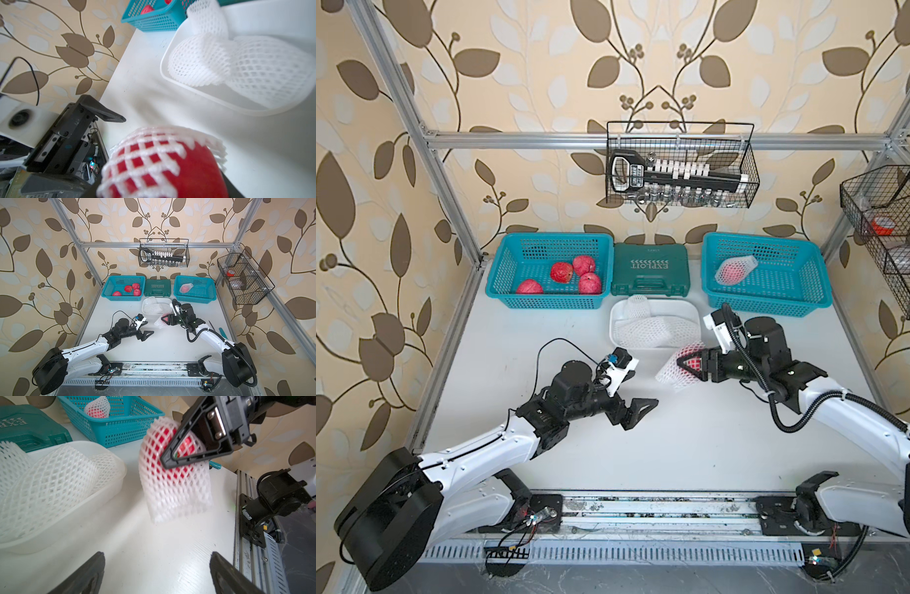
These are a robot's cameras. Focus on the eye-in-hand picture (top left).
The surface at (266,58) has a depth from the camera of 0.136m.
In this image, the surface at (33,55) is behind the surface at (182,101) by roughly 0.212m.
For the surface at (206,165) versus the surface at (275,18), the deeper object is the surface at (275,18).
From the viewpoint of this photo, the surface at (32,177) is 0.133m away.
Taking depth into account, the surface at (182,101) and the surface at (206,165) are 0.211m apart.
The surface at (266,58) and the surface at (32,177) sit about 0.314m from each other.
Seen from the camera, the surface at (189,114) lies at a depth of 0.251m.
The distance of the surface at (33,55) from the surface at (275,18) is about 0.800m.
